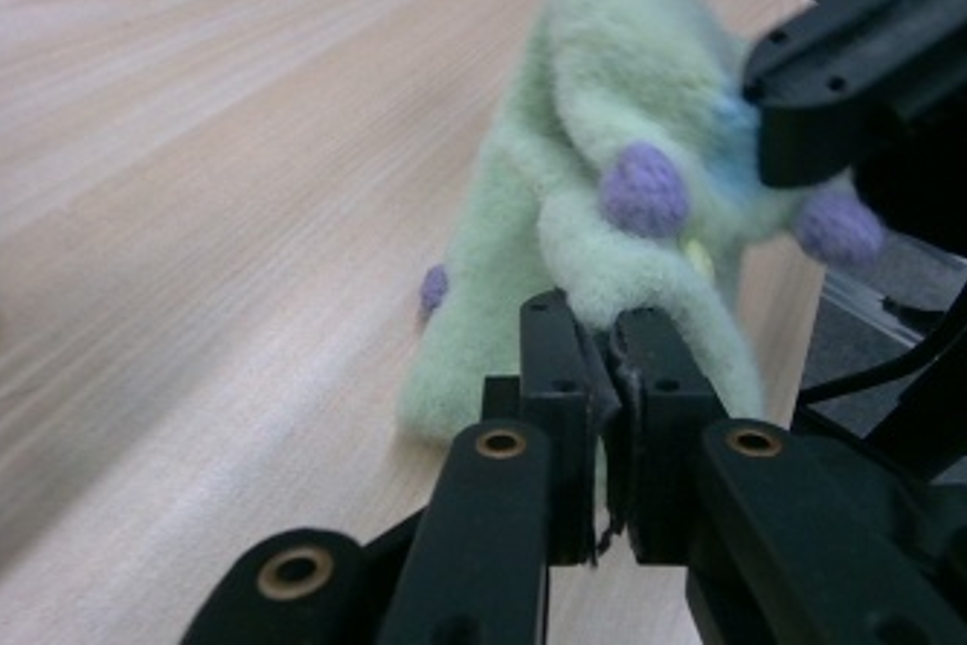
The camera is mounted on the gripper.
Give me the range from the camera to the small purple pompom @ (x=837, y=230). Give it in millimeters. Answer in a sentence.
The distance from the camera to the small purple pompom @ (x=837, y=230) is 117 millimeters.
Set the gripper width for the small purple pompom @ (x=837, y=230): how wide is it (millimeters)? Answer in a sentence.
The physical width of the small purple pompom @ (x=837, y=230) comes out to 15 millimeters.
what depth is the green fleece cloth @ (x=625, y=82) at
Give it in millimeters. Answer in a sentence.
The camera is separated from the green fleece cloth @ (x=625, y=82) by 116 millimeters.
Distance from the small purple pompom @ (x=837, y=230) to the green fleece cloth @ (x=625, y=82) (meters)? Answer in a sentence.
The vector from the green fleece cloth @ (x=625, y=82) to the small purple pompom @ (x=837, y=230) has a length of 0.048 meters.
